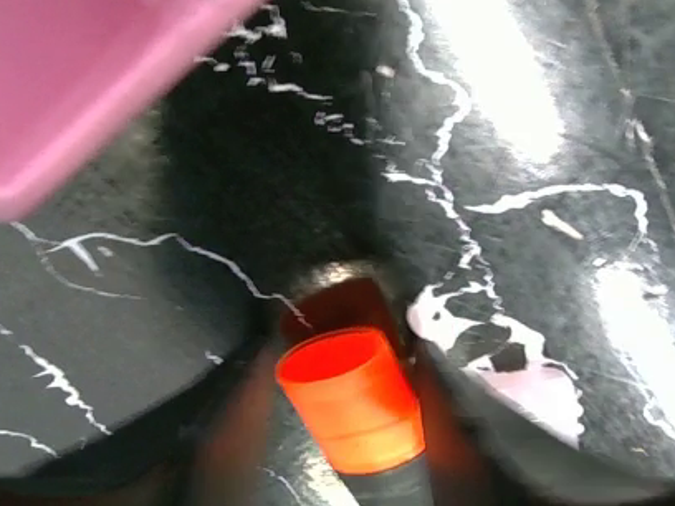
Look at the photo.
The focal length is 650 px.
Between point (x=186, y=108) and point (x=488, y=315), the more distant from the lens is point (x=488, y=315).
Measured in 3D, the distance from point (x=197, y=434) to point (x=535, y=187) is 8.4 centimeters.
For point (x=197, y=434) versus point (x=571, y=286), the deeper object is point (x=571, y=286).
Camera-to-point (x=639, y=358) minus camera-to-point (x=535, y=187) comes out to 2.7 centimeters.
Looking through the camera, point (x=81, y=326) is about 14.5 centimeters away.
